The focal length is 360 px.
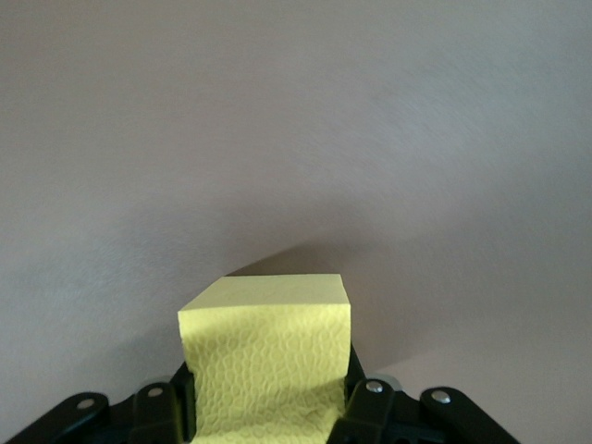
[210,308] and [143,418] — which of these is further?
[210,308]

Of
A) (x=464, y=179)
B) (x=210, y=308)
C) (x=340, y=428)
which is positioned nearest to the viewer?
(x=340, y=428)

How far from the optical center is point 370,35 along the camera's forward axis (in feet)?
0.565

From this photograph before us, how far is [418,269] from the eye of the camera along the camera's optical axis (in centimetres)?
18.0

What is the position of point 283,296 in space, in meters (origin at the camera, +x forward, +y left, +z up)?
(0.131, 0.005, -0.027)

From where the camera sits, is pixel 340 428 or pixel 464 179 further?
pixel 464 179

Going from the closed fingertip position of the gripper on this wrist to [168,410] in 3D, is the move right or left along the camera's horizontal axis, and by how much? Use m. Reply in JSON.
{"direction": "left", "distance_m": 0.026}

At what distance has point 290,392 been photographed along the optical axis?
0.395 ft

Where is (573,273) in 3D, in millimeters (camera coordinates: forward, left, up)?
(175, -136, -25)

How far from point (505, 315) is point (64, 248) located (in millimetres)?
233

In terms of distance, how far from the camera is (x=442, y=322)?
0.594 ft

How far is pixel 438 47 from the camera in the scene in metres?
0.171

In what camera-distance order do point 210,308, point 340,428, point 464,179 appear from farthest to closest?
point 464,179
point 210,308
point 340,428

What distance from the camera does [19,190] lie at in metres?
0.189

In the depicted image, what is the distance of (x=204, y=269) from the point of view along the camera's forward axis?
0.186 metres

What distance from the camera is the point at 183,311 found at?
120 mm

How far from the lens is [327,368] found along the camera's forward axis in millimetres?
120

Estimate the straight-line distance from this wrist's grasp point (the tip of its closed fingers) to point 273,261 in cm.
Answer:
4.5

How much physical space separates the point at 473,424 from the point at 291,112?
0.146 metres

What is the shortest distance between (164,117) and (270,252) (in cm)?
8.8

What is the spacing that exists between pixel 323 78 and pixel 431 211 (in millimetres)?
85

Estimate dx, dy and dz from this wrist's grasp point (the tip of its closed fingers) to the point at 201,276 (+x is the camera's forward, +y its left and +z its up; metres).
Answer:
(0.023, 0.040, 0.032)

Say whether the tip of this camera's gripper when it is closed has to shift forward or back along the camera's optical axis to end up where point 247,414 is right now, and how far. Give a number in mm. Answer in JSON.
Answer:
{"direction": "back", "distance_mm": 43}

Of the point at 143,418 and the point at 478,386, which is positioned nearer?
the point at 143,418

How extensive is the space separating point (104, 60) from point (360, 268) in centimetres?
16.8

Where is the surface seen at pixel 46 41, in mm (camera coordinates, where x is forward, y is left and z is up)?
(182, 129, 94)

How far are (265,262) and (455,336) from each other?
0.104 metres
